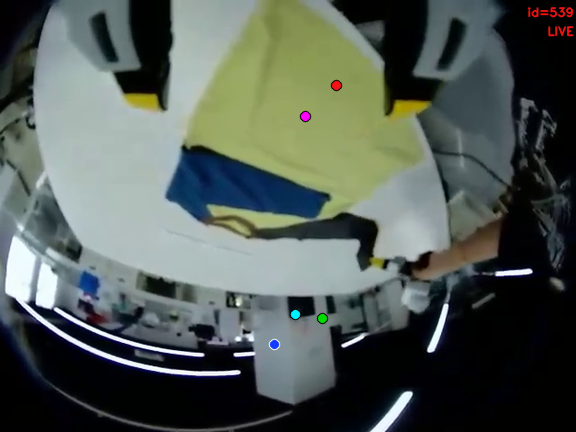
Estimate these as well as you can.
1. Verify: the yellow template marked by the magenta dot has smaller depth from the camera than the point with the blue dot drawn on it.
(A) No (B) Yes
B
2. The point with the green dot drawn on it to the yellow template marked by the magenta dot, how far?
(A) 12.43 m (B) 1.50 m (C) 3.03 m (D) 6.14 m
C
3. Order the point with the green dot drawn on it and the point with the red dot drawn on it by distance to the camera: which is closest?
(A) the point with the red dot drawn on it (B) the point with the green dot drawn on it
A
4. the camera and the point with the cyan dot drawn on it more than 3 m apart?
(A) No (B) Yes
A
